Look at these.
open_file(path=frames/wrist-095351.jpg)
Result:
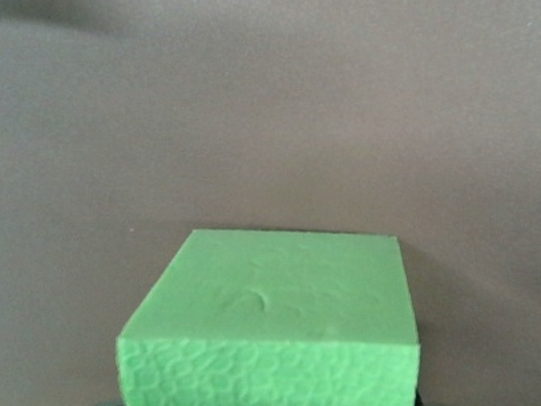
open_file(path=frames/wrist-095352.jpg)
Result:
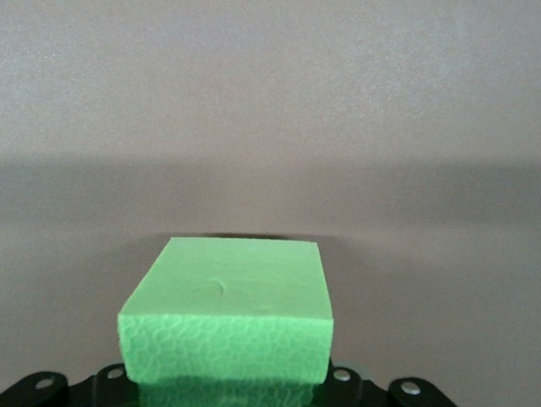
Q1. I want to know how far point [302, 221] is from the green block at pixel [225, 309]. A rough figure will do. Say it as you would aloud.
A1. eighty-two millimetres

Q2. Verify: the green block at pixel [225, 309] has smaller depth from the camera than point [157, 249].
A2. yes

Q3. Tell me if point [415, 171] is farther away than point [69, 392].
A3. yes

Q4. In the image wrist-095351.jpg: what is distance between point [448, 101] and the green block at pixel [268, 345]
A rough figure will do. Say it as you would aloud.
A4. eighty-three millimetres

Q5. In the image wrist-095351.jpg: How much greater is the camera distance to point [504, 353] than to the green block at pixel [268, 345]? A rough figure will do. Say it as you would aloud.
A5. fifty-five millimetres

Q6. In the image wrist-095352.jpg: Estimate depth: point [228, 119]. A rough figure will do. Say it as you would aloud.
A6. one hundred sixty-four millimetres

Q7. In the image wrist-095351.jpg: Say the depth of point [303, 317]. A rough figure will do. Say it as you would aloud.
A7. one hundred six millimetres

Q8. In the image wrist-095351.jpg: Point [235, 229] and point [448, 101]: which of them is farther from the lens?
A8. point [235, 229]

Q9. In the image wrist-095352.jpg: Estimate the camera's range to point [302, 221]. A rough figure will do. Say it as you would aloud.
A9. one hundred seventy-four millimetres

